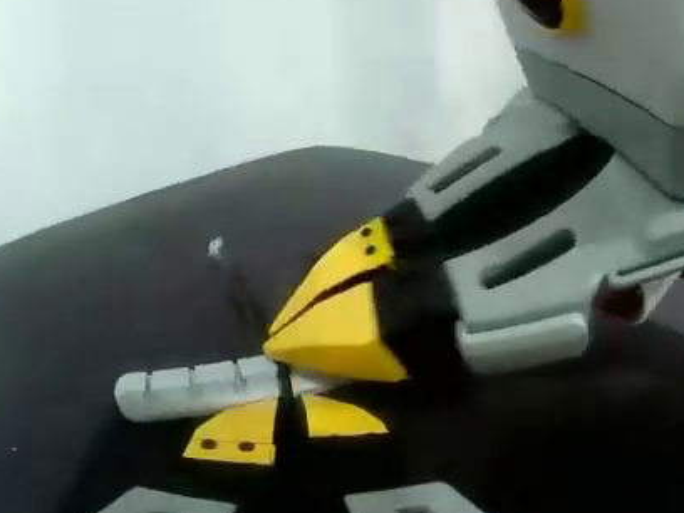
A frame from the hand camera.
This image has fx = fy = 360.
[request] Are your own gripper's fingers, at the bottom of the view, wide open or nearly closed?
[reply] My gripper's fingers are nearly closed, with only a narrow gap between their tips.
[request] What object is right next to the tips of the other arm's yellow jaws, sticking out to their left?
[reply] A light grey ridged bar
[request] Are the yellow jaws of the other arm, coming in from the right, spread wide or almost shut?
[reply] Almost shut
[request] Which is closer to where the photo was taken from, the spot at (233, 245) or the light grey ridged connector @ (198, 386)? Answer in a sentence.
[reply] The nearer one is the light grey ridged connector @ (198, 386).
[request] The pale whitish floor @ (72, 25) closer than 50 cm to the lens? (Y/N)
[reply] Y
